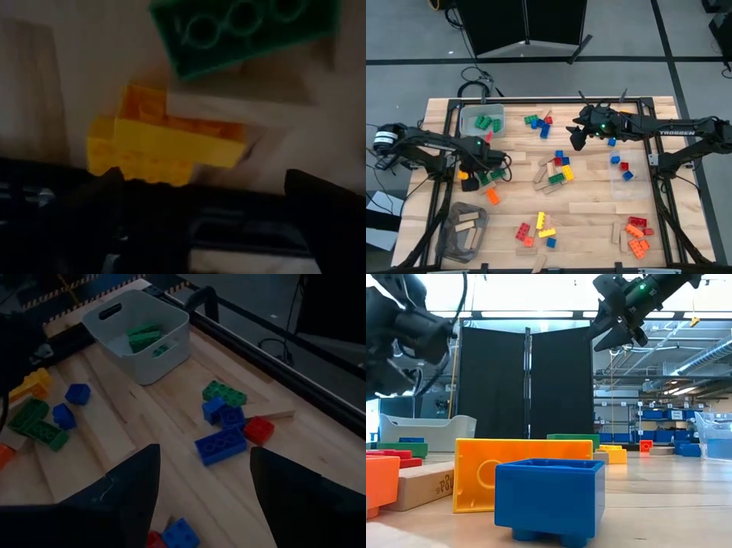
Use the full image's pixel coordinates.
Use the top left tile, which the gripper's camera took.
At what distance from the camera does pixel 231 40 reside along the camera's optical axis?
97mm

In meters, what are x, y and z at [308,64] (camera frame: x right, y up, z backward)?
(0.065, 0.037, -0.126)

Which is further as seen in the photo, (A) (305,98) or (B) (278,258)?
(B) (278,258)

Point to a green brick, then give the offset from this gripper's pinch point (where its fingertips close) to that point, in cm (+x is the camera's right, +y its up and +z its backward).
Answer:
[246,30], offset (1.2, 6.0, 1.8)

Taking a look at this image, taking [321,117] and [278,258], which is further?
[278,258]

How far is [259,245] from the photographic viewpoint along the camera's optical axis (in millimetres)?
225

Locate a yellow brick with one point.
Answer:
(171, 147)

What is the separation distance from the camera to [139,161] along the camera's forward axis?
0.143 meters

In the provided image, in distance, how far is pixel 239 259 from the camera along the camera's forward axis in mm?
288

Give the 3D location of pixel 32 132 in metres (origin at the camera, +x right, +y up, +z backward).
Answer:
(-0.097, 0.003, -0.159)

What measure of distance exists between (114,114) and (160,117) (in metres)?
0.042

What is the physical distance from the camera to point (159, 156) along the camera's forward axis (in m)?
0.127

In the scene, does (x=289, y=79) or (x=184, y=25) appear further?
(x=289, y=79)

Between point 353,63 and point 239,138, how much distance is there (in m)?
0.064

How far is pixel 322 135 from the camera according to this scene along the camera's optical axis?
0.160 m

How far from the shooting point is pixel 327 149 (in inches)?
6.65

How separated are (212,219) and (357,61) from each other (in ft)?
0.458

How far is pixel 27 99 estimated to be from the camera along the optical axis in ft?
0.467

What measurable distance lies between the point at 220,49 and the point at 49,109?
10.8 cm
